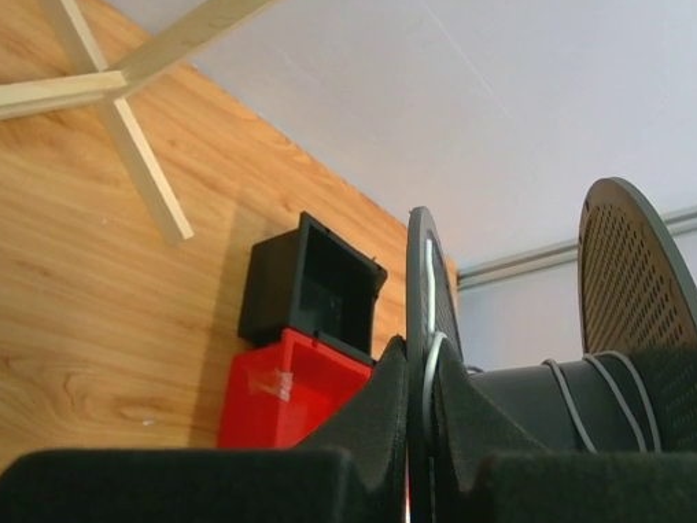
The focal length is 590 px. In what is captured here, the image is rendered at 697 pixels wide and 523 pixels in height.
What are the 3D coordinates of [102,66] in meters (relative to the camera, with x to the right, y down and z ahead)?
(-0.196, -0.157, 0.511)

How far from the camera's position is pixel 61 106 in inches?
19.31

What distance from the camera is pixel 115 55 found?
0.555 meters

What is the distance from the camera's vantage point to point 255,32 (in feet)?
1.920

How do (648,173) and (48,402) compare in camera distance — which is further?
(648,173)

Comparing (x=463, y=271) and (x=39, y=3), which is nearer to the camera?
(x=39, y=3)

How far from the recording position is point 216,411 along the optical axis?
539 millimetres

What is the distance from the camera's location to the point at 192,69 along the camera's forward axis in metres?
0.628

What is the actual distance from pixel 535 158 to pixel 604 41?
195 mm

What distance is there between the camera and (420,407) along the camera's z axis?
0.099m

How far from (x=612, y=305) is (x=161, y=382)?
411 millimetres

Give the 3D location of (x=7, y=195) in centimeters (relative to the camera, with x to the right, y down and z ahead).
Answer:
(-23.7, -4.6, 45.1)

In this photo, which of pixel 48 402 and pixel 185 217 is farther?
pixel 185 217

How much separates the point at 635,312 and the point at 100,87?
1.456 ft

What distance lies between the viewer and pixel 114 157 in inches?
20.78

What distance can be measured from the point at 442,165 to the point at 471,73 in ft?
0.535

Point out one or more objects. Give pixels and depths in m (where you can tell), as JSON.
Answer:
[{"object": "hub", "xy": [604, 396], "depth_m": 0.169}, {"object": "thin pale-grey cable", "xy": [431, 354]}]

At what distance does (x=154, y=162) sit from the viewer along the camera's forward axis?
52.9 centimetres
